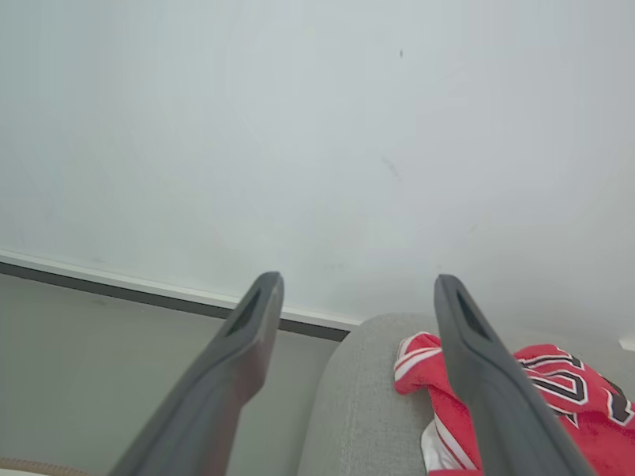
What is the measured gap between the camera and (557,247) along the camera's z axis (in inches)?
23.72

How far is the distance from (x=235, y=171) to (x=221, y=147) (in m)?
0.044

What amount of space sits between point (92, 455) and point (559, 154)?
863 millimetres

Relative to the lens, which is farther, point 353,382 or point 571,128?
point 571,128

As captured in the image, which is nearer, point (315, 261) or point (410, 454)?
point (410, 454)

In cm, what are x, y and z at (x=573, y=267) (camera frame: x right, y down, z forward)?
(44.7, 5.1, 61.7)

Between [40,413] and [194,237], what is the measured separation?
395 mm

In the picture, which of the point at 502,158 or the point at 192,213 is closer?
the point at 502,158

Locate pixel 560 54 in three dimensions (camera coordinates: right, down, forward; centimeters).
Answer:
(30.3, -23.2, 45.5)

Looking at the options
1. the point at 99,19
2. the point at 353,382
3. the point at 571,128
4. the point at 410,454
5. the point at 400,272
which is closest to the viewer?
the point at 410,454

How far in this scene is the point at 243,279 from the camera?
2.618 feet

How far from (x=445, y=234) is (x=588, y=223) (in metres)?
0.226

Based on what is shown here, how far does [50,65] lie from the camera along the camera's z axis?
0.622 meters

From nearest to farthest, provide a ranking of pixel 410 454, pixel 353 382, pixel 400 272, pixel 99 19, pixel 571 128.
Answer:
pixel 410 454
pixel 353 382
pixel 571 128
pixel 99 19
pixel 400 272

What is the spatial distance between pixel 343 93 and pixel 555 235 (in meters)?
0.408

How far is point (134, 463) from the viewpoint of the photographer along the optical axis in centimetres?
6.0

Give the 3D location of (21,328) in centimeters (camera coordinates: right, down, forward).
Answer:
(-59.1, 18.3, 81.9)

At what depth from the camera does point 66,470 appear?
489 mm

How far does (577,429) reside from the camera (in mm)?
252

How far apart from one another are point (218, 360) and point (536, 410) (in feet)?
0.203

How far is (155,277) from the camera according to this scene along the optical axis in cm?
84.2

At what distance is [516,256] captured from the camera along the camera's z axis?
0.631m

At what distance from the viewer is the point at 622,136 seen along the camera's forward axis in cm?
48.6
